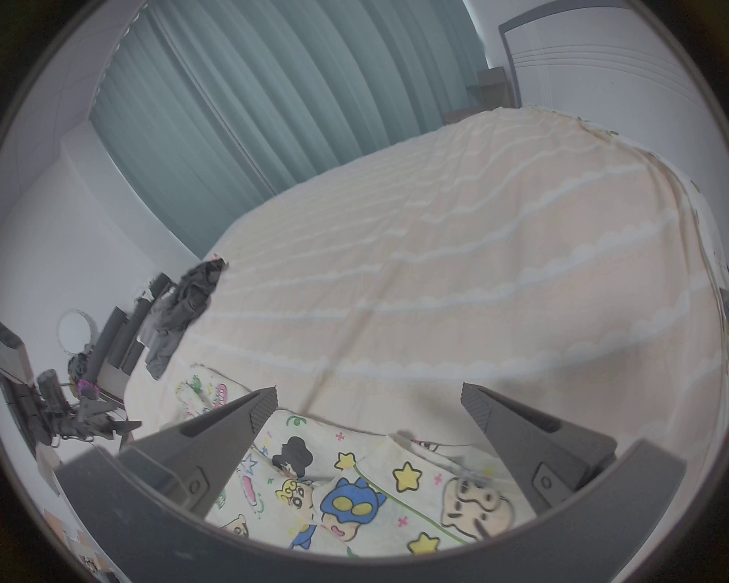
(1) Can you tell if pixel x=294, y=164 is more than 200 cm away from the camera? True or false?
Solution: false
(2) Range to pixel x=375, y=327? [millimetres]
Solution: About 221 mm.
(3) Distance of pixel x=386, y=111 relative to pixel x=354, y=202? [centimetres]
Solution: 96.1 cm or so.
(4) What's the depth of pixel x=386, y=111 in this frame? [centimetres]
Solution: It's roughly 92.5 cm from the lens.
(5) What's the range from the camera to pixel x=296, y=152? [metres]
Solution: Around 1.167 m.
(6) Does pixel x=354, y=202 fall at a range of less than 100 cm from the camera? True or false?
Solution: true
